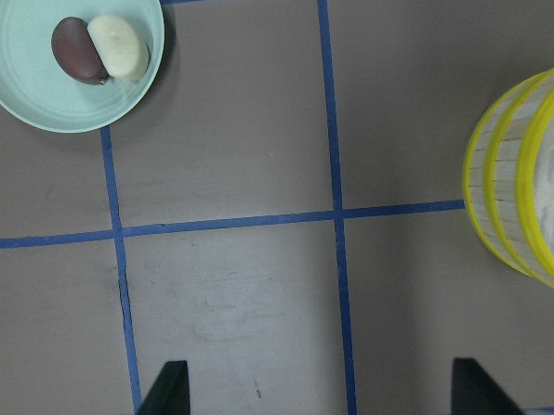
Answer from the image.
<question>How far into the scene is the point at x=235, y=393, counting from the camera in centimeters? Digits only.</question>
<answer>48.2</answer>
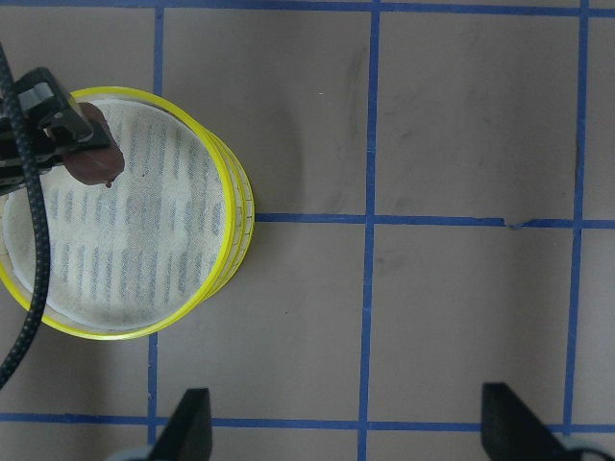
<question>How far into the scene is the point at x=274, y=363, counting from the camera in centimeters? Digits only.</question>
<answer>51.1</answer>
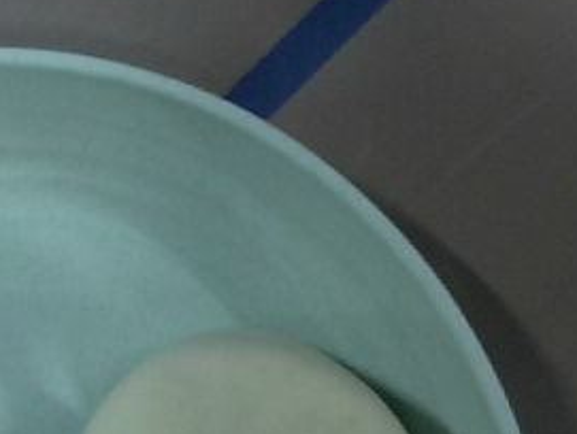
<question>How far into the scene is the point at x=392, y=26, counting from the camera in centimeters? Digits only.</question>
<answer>19.8</answer>
